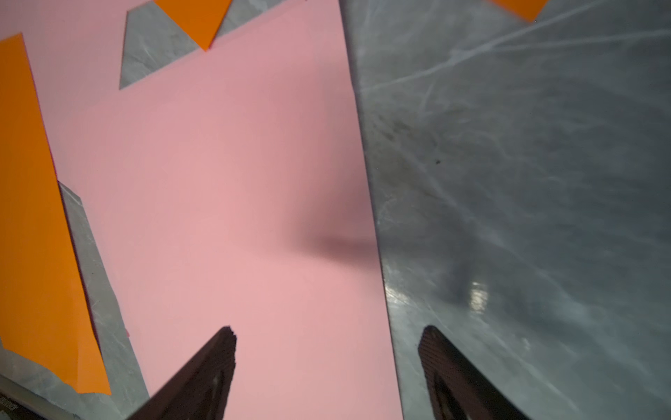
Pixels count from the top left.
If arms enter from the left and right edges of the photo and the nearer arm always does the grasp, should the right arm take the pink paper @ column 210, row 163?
no

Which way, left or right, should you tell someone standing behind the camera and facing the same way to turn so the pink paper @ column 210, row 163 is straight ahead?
left

